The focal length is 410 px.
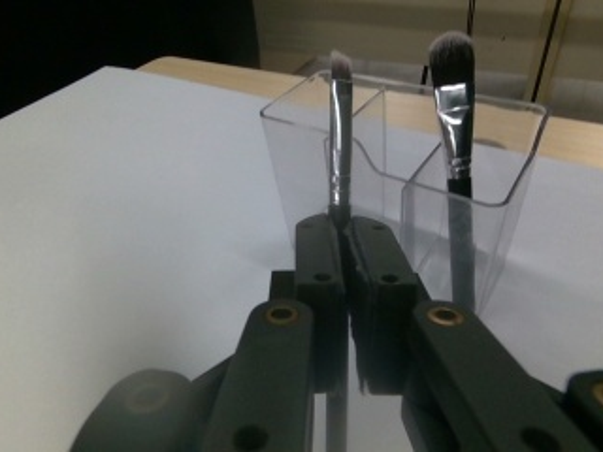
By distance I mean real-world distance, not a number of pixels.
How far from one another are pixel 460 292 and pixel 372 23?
1.422m

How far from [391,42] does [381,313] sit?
1.537 meters

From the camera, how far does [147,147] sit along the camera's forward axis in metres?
0.409

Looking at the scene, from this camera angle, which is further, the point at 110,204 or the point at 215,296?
the point at 110,204

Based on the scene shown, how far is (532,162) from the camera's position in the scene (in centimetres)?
17.9

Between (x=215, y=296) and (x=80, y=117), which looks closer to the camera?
(x=215, y=296)

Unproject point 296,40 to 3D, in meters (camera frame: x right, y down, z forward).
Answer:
(-0.018, -0.734, 1.613)

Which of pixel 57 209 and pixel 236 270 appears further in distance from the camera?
pixel 57 209

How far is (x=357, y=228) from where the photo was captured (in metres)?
0.087

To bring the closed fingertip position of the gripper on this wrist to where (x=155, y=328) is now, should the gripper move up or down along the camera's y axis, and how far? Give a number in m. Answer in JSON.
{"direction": "down", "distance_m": 0.056}

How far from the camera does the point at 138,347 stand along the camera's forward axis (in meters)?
0.239

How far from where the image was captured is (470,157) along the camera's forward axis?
0.654ft

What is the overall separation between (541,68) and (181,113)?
1.233 m

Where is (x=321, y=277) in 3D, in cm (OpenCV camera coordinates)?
(0.3, 0.9, 7.1)

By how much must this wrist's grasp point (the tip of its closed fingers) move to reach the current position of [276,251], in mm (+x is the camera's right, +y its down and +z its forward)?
(-27, 11, 167)

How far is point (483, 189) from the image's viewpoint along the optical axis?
8.97 inches

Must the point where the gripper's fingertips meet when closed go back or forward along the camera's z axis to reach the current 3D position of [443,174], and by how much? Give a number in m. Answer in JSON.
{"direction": "forward", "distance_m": 0.104}

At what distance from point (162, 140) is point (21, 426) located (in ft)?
0.919

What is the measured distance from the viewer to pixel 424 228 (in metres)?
0.190

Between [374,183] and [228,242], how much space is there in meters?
0.136

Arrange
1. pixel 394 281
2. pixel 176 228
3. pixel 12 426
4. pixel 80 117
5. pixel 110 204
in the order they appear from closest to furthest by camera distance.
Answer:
pixel 394 281 < pixel 12 426 < pixel 176 228 < pixel 110 204 < pixel 80 117

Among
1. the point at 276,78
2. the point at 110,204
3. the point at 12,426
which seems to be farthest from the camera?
the point at 276,78

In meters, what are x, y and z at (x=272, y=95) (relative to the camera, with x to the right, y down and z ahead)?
(-0.036, -0.163, 0.508)

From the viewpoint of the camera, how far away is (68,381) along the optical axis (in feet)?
0.751

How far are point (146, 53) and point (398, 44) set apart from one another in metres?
0.838

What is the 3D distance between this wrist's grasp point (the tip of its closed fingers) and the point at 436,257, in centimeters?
10.2

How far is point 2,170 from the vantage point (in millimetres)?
420
